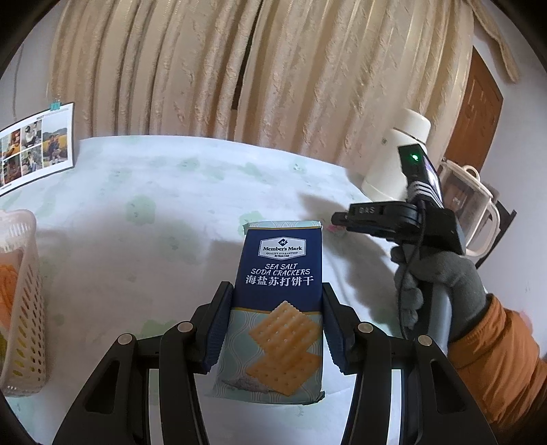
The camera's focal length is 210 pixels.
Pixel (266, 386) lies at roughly 7.5 centimeters from the camera.
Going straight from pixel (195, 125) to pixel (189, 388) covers 88.1 centimeters.
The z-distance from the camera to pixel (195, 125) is 72.8 centimeters.
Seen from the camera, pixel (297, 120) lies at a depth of 85.6 centimeters.
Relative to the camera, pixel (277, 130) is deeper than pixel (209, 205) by 61.0 centimeters.
